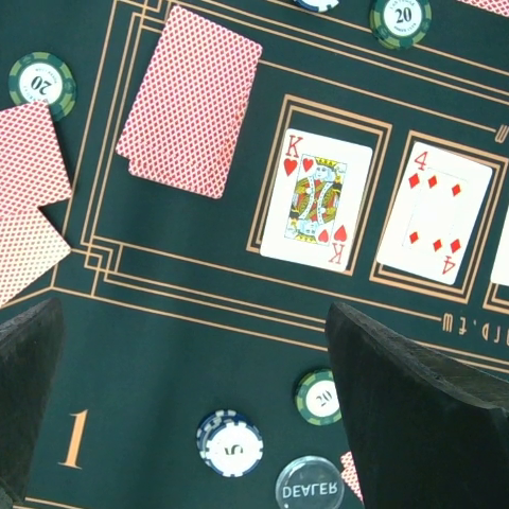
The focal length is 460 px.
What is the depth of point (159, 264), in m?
0.31
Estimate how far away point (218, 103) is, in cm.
29.9
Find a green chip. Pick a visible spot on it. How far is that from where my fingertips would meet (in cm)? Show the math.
Where the fingertips would meet: pixel (194, 312), depth ≈ 14.9 cm
Green chip: pixel (42, 82), depth ≈ 28.6 cm
Ahead = object depth - fingertip depth = 28.6 - 14.9 = 13.7 cm
Right of the fingertips ≈ -9.7 cm
Down from the fingertips ≈ -12.8 cm
Total distance = √(ahead² + right² + down²) = √(13.7² + (-9.7)² + (-12.8)²) = 21.1 cm
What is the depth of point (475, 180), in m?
0.32
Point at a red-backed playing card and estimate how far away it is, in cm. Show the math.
Location: (189, 108)
Edges: (141, 86), (242, 119)
Span in pixels = √((242 - 141)² + (119 - 86)²) = 106 px
Actual span ≈ 6.8 cm
Depth = focal length · actual span / span in pixels = 460 · 6.8 / 106 = 29.5 cm
